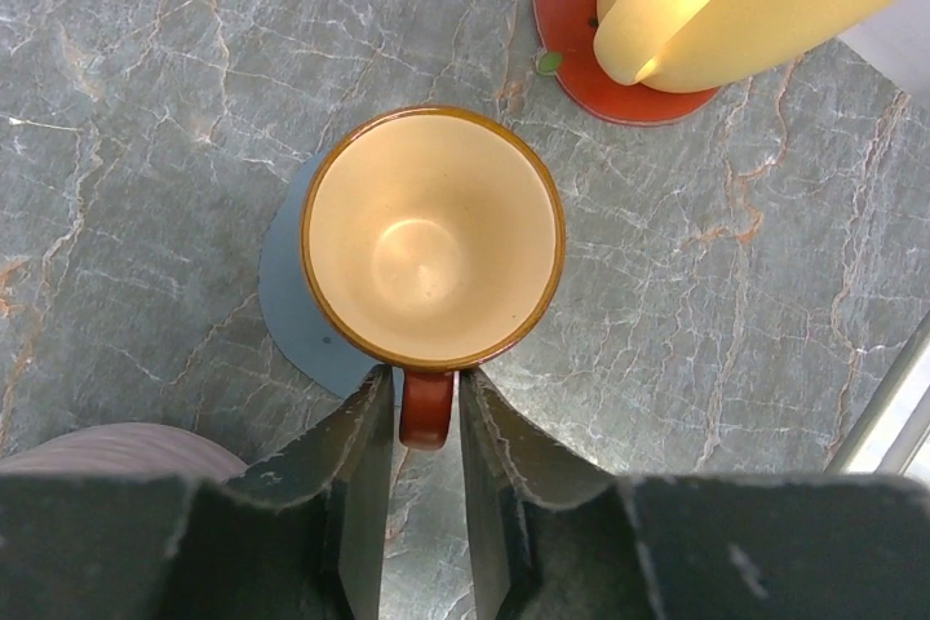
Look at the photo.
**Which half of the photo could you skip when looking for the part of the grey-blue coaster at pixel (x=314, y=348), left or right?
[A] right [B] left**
[A] right

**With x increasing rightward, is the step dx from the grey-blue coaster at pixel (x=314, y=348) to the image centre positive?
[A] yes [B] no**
[A] yes

